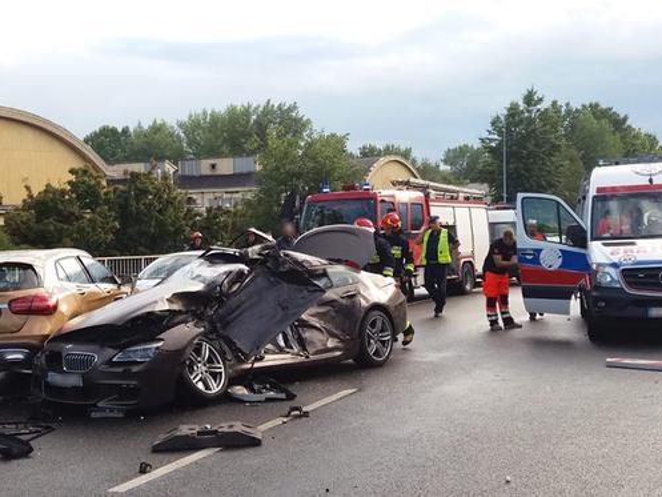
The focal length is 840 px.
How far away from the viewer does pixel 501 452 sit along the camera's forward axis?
20.1 feet

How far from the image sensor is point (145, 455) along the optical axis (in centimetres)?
628

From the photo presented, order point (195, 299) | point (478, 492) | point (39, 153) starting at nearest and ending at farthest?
point (478, 492), point (195, 299), point (39, 153)

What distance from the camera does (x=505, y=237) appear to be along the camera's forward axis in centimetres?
1351

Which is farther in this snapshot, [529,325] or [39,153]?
[39,153]

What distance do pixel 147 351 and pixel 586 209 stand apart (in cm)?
750

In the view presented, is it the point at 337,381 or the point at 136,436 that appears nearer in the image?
the point at 136,436

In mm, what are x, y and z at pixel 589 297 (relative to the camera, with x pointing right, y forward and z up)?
(3402, 11138, -649)

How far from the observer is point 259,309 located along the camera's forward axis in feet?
27.5

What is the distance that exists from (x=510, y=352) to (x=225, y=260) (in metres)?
3.95

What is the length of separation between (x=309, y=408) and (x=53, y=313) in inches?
113

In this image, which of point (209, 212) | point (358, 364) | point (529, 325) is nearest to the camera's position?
point (358, 364)

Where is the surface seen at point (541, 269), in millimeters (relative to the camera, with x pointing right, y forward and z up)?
(3113, 12499, -315)

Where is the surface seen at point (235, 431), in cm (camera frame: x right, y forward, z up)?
(-74, 651, -142)

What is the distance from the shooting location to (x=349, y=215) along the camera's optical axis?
58.2 feet

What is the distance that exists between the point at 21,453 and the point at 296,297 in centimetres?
323

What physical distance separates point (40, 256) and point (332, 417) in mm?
3918

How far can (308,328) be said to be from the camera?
9.00 m

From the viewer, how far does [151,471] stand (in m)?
5.83

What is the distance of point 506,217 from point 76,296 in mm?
18327

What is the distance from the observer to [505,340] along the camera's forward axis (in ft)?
38.7

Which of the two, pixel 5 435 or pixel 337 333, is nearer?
pixel 5 435

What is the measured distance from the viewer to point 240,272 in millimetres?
8623
